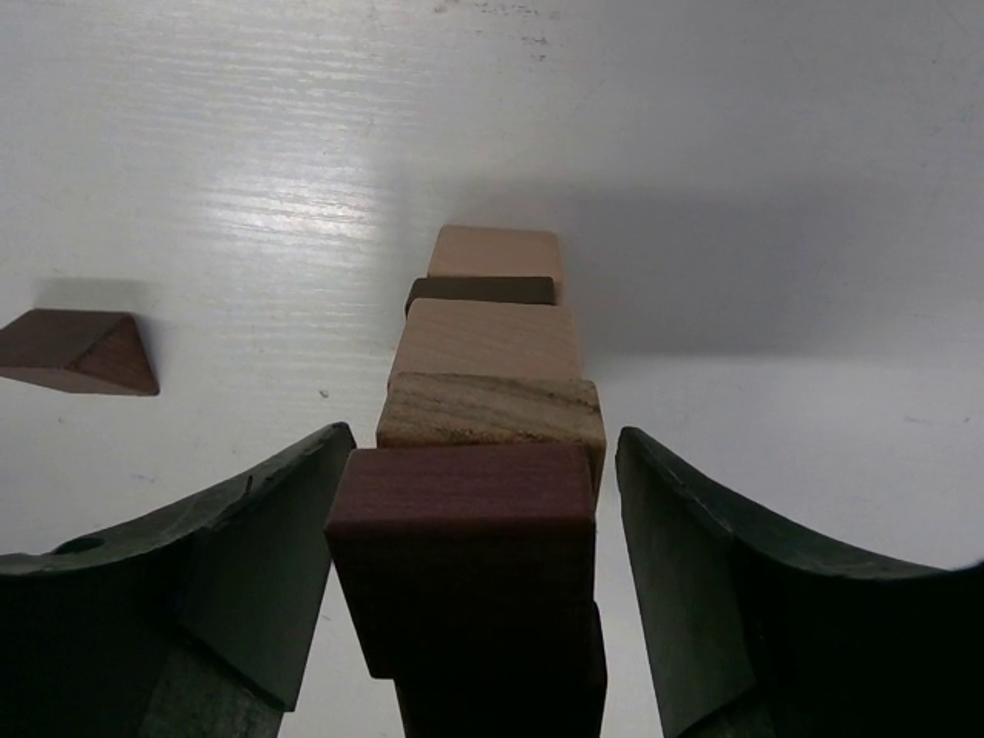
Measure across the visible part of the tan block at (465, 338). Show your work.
True span ~ 2.9 cm
Edges: (402, 338), (575, 338)
Span in pixels = 575 - 402 = 173 px
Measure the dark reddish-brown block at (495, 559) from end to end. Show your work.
True span ~ 2.9 cm
Edges: (335, 565), (592, 556)
Span in pixels = sqrt((592 - 335)**2 + (565 - 556)**2) = 257 px
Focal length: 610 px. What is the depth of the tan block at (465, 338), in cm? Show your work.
Distance = focal length * true span / span in pixels = 610 * 2.9 / 173 = 10.2 cm
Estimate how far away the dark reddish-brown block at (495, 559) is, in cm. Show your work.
Distance = focal length * true span / span in pixels = 610 * 2.9 / 257 = 6.9 cm
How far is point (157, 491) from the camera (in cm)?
20.7
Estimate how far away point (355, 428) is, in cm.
19.0
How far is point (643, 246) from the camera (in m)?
0.156
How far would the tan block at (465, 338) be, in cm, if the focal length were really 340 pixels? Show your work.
Distance = focal length * true span / span in pixels = 340 * 2.9 / 173 = 5.7 cm
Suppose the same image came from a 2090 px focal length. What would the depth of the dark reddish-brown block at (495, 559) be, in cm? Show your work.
Distance = focal length * true span / span in pixels = 2090 * 2.9 / 257 = 23.6 cm
